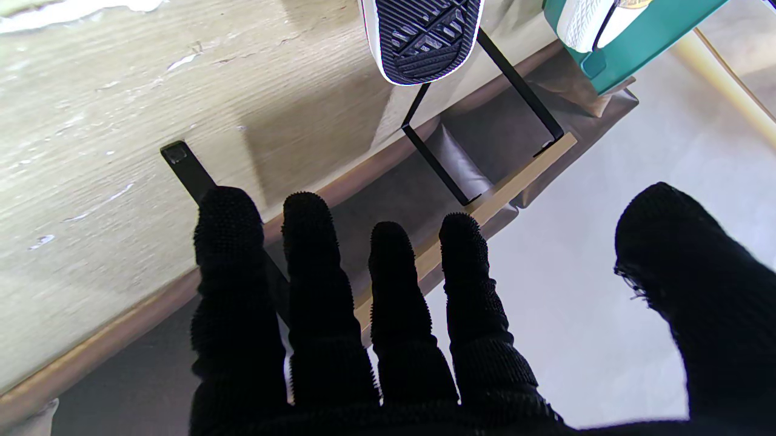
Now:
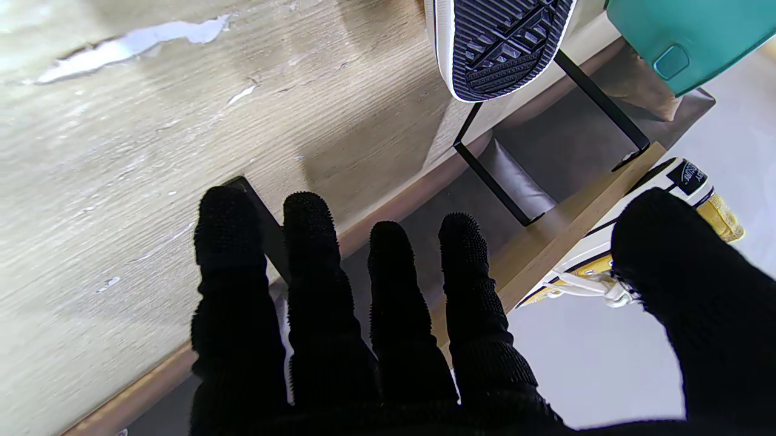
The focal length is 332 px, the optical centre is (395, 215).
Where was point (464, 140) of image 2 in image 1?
[412, 124]
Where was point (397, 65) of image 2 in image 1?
[338, 46]
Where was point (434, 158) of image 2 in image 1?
[382, 139]
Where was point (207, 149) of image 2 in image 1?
[147, 112]
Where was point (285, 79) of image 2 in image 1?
[225, 50]
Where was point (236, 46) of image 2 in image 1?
[176, 17]
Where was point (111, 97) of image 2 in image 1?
[51, 54]
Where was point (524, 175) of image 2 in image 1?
[466, 160]
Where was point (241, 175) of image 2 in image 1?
[181, 140]
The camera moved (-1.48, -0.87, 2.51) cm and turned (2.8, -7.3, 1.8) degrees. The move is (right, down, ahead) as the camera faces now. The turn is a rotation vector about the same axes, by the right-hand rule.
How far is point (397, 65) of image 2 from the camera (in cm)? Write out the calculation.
Match in image 1: (338, 46)
Lens distortion: small
Corrected for the turn = (338, 46) rotated by (-2.8, 7.3, -1.8) degrees = (377, 69)
Parallax in x = 377 − 397 = -20 px
Pixels from centre = 377 − 395 = -18 px
Depth = (focal length × move right − pixels from centre × move ahead) / parallax = (332 × (-1.48) − (-18) × 2.51) / (-20) = (-491.36 − (-45.18)) / (-20) = -446.18 / (-20) = 22.3 cm
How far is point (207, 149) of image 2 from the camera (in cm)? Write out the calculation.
Match in image 1: (147, 112)
Lens distortion: small
Corrected for the turn = (147, 112) rotated by (-2.8, 7.3, -1.8) degrees = (208, 143)
Parallax in y = 143 − 149 = -6 px, too small to triangulate
Depth ≈ 16.4 cm
